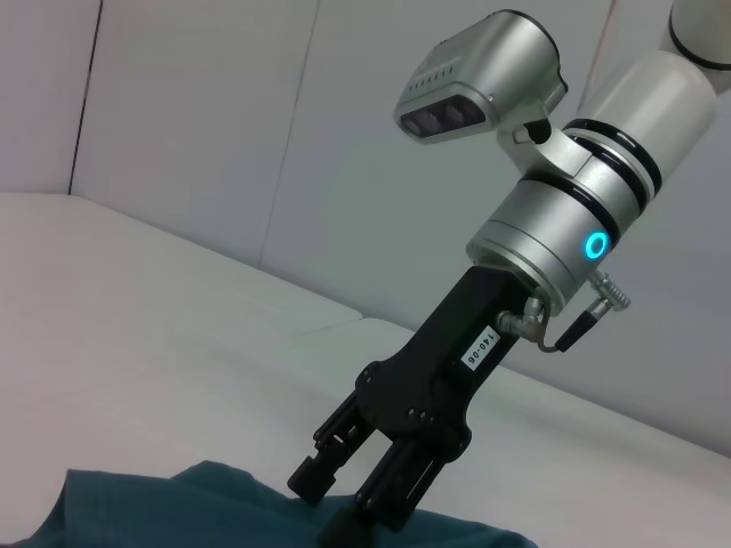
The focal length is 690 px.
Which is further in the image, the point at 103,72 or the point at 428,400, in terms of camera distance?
the point at 103,72

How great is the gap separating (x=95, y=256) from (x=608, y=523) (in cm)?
65.9

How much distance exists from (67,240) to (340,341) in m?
0.394

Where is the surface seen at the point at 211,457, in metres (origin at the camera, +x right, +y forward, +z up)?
(-0.101, 0.482, -0.123)

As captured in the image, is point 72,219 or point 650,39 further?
point 72,219

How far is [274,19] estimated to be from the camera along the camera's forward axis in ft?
3.299

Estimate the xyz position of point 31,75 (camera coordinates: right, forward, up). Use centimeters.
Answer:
(-49.0, 105.7, 30.5)

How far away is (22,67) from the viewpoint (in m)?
1.039

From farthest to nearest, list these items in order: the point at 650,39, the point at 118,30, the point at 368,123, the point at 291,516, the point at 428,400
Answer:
the point at 118,30 > the point at 368,123 > the point at 650,39 > the point at 291,516 > the point at 428,400

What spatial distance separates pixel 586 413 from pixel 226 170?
621mm

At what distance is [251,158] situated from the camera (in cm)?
104.5

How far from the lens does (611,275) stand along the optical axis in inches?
33.14

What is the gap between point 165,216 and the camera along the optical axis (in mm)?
1123

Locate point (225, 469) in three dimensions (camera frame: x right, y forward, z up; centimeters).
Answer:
(-8.9, 47.0, -12.9)

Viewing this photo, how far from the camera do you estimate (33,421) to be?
468 millimetres

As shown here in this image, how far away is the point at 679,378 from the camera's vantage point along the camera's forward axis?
82.3cm

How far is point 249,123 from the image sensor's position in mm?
1041

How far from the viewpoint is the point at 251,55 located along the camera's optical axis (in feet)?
3.372

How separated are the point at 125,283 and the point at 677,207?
0.641 m

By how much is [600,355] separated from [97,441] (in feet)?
2.006

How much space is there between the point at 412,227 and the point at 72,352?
49.3 cm

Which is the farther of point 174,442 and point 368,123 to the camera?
point 368,123

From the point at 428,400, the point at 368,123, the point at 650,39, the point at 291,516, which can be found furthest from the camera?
the point at 368,123
